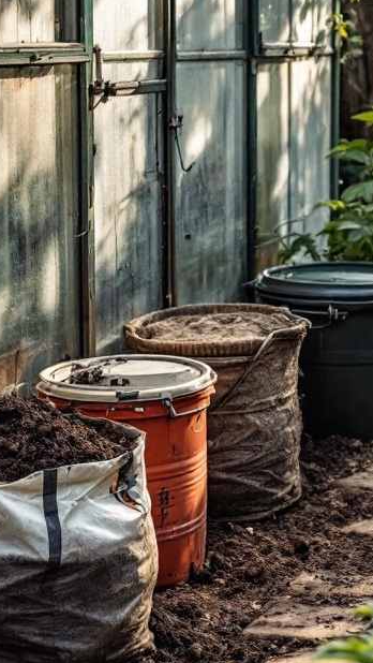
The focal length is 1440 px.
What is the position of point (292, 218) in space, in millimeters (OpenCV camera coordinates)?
(628, -673, 8580)

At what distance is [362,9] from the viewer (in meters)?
10.6

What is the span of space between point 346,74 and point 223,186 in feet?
11.7

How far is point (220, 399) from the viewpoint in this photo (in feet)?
19.5

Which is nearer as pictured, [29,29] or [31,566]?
[31,566]

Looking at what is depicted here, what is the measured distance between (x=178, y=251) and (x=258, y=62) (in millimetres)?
1495

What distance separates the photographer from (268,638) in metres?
4.91

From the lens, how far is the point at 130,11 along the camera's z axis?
6317mm

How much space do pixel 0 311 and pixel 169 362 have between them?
76 centimetres

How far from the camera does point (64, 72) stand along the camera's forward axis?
223 inches

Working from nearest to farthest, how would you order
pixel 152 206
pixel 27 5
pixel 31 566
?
pixel 31 566 → pixel 27 5 → pixel 152 206

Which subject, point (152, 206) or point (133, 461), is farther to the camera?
point (152, 206)

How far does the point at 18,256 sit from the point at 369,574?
1.82 m

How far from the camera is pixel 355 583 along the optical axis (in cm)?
550

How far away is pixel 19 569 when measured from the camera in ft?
14.2

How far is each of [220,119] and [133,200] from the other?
1.21m

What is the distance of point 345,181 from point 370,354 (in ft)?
12.2

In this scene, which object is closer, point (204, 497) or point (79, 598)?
point (79, 598)

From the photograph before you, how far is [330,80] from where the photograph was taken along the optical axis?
30.6ft

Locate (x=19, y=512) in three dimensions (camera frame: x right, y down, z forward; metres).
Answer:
(-0.50, 0.54, 4.32)

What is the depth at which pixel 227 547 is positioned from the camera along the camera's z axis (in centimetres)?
584

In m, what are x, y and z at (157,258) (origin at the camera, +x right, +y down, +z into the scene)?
(-0.14, -0.34, 6.69)

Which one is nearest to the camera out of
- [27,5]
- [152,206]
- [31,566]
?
[31,566]
